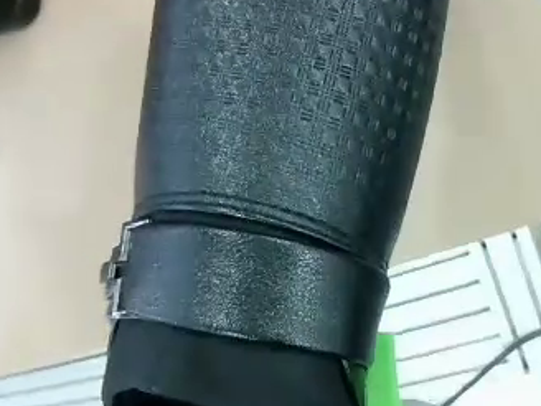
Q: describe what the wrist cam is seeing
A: A black leather-look item, possibly a shoe, fills the middle of the view, with a woven-style embossed texture and a wide band across it. Behind it are a plain beige surface and a white panel with dark parallel lines. A bit of bright green and a thin dark cable show at the lower right.
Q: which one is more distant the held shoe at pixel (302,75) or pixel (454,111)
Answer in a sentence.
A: Pixel (454,111) lies farther out.
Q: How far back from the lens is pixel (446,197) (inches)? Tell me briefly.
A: About 15.7 in.
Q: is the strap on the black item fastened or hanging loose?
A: looks fastened, lying across the item
